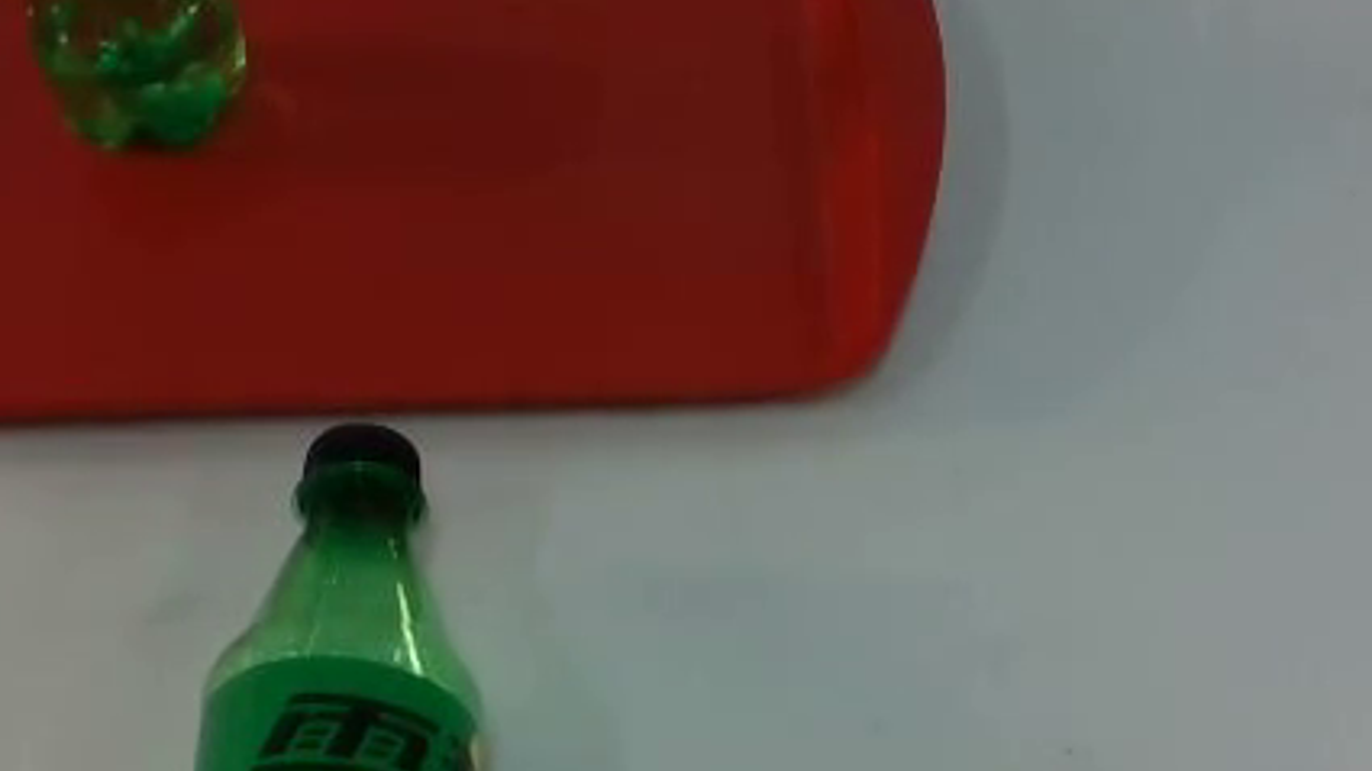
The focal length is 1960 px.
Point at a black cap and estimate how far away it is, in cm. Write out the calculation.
Pixel: (347, 446)
Edges: (312, 450), (418, 456)
Size in pixels = √((418 − 312)² + (456 − 450)²) = 106 px
Physical size ≈ 2.6 cm
Depth = focal length × physical size / size in pixels = 1960 × 2.6 / 106 = 48.1 cm
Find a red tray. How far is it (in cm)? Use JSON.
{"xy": [582, 133], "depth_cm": 61.0}
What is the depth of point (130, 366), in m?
0.550
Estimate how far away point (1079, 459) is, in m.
0.516
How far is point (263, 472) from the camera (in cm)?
52.6
